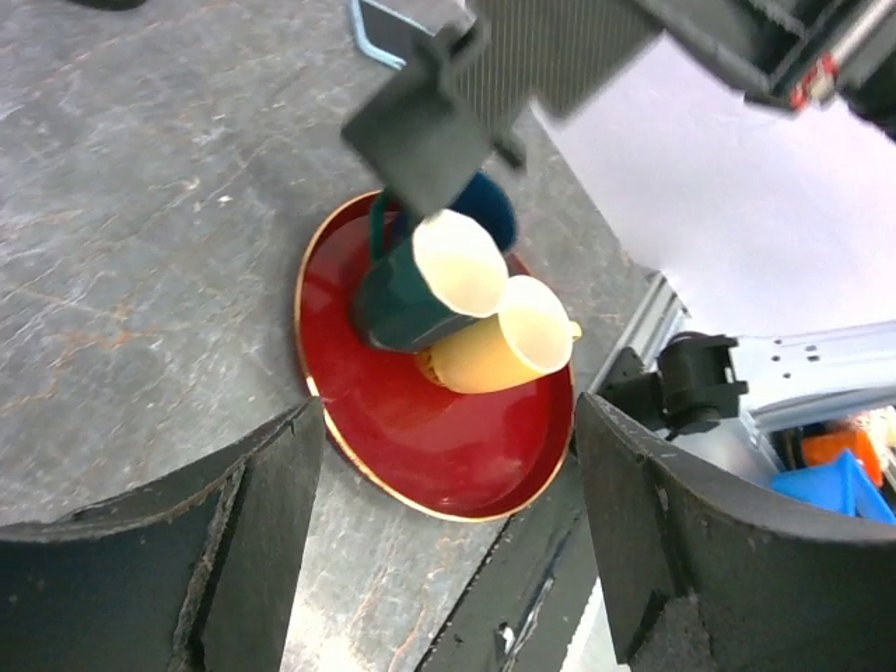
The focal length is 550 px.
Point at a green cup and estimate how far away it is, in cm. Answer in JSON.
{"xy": [440, 280], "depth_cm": 36.3}
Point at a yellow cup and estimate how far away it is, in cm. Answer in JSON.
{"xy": [518, 346], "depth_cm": 40.8}
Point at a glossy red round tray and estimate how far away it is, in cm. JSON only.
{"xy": [458, 455], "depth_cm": 46.7}
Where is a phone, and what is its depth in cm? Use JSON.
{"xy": [387, 34], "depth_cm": 59.7}
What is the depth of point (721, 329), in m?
0.847
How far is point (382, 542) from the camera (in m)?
0.399
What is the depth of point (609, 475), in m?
0.116
